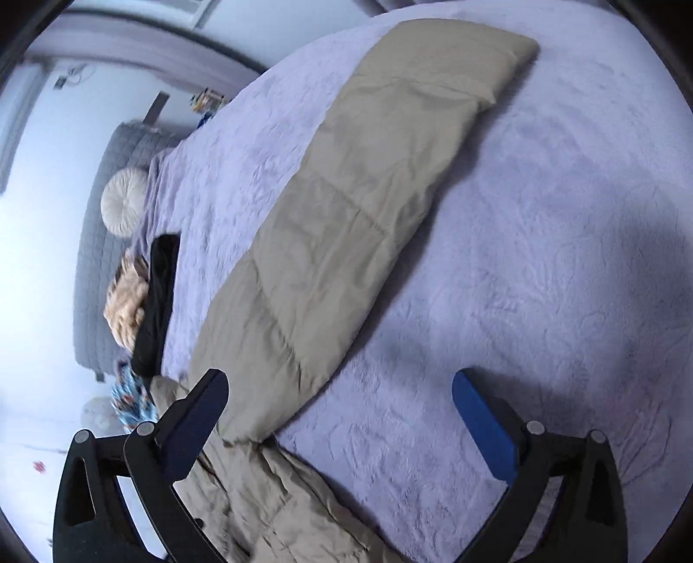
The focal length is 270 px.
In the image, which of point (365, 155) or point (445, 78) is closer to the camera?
point (445, 78)

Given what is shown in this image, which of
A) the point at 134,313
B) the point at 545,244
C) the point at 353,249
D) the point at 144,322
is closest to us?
the point at 545,244

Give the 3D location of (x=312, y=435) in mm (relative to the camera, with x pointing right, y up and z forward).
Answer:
(-19, -103, 179)

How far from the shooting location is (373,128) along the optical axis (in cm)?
15.6

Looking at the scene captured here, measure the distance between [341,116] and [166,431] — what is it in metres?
0.227

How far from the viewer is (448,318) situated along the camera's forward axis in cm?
12.6

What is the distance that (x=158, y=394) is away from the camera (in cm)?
37.4

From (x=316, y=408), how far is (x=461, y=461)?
0.108 meters

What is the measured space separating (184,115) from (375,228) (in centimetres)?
193.0

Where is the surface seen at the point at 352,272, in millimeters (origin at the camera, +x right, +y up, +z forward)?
(8, 14, 156)

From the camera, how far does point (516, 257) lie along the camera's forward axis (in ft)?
0.341

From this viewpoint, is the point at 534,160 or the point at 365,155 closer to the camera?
the point at 534,160

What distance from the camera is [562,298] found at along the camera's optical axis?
0.085 meters

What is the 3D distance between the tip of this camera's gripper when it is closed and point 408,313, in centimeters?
4.8

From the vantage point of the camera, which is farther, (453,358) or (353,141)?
(353,141)

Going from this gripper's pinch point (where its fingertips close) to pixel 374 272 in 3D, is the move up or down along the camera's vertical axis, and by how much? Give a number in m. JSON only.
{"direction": "up", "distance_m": 0.050}

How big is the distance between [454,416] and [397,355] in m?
0.047

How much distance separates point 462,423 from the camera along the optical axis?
0.360ft

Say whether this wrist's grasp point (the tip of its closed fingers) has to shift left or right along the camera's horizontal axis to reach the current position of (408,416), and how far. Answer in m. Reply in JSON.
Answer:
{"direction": "right", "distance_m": 0.037}

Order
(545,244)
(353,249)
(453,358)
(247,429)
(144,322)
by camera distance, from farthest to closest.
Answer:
(144,322) > (247,429) > (353,249) > (453,358) > (545,244)

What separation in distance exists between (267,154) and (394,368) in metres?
0.291

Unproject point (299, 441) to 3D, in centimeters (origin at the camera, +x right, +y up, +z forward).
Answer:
(-3.1, -11.6, 19.0)

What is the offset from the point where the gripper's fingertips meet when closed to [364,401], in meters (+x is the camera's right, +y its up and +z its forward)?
(0.015, -0.027, 0.024)

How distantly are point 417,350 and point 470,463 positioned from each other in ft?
0.223

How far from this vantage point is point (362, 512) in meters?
0.135

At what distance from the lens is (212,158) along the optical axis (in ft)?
1.583

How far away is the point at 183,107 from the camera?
122.4 cm
